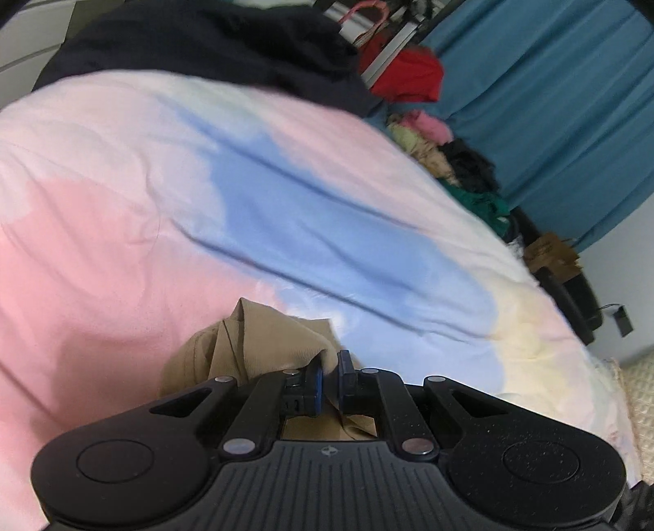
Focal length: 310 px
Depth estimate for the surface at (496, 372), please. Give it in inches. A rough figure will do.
13
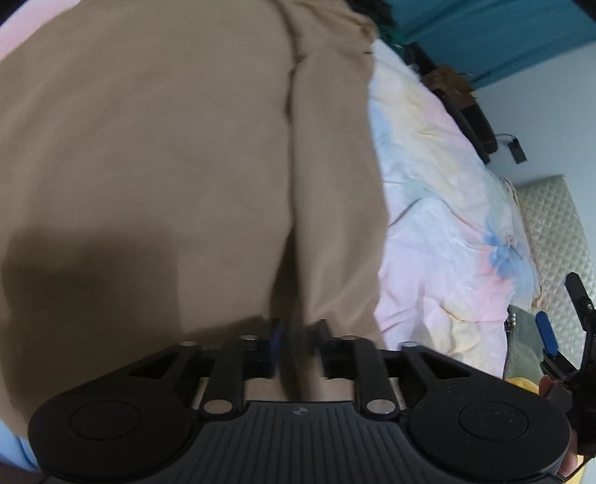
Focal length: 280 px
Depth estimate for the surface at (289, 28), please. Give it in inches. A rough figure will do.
9
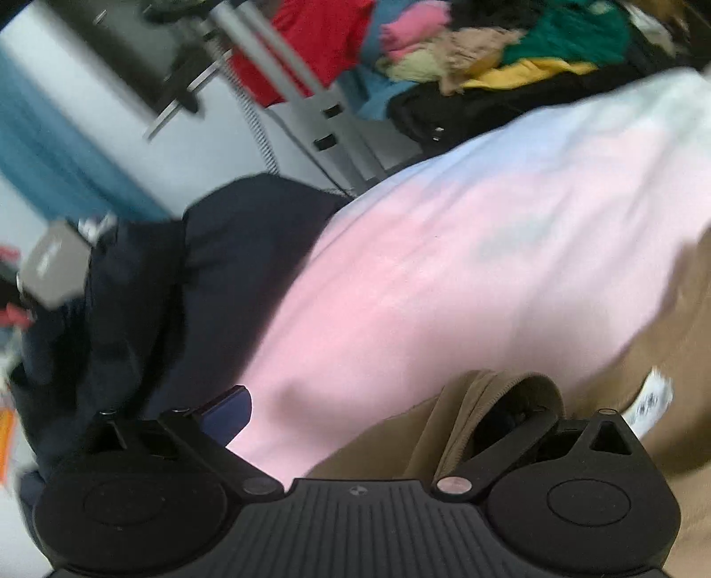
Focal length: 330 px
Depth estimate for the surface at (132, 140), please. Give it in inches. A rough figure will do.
51
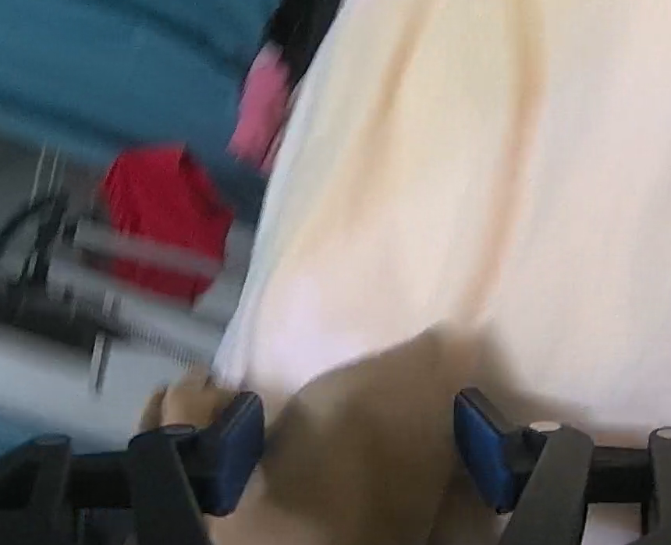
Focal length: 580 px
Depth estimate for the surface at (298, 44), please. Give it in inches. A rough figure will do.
44
